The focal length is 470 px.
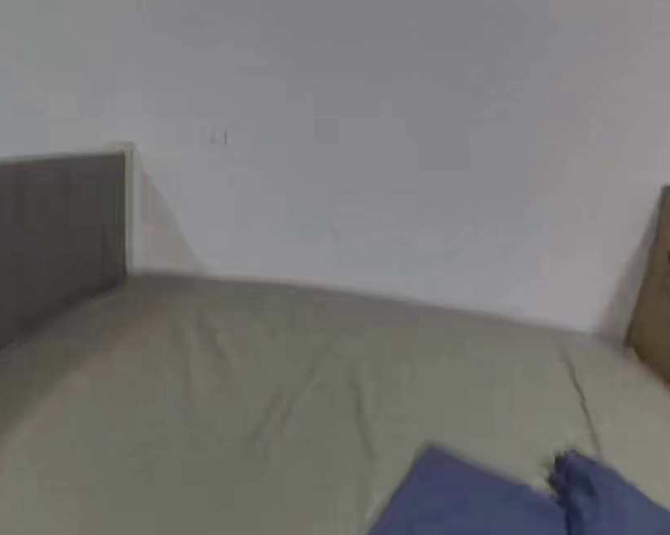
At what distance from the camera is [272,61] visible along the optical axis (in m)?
1.190

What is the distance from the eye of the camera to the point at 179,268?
1331mm

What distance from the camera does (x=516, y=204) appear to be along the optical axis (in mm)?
1226

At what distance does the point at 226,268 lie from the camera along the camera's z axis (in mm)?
1322

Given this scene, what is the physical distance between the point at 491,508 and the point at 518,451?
0.152 meters

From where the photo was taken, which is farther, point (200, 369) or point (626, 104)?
point (626, 104)

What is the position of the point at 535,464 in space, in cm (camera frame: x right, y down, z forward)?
(28.3, 25.8, 56.8)

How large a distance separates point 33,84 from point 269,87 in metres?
0.762

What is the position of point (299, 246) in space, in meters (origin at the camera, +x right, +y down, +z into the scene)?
(-0.097, -0.059, 1.296)

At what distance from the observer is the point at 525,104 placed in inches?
45.92

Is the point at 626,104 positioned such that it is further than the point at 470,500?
Yes

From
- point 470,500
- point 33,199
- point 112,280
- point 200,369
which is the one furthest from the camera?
point 112,280

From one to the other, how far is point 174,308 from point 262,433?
53.9 centimetres

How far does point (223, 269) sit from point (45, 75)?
33.65 inches

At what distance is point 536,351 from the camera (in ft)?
3.342

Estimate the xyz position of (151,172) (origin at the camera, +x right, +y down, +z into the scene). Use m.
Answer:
(-0.515, -0.290, 1.276)

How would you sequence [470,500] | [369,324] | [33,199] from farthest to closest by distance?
1. [369,324]
2. [33,199]
3. [470,500]

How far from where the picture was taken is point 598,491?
488 millimetres

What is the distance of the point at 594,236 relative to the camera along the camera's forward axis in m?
1.224

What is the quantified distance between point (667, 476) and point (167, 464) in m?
0.735

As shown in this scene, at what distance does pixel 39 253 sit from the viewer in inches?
33.69

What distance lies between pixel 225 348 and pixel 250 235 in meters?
0.530
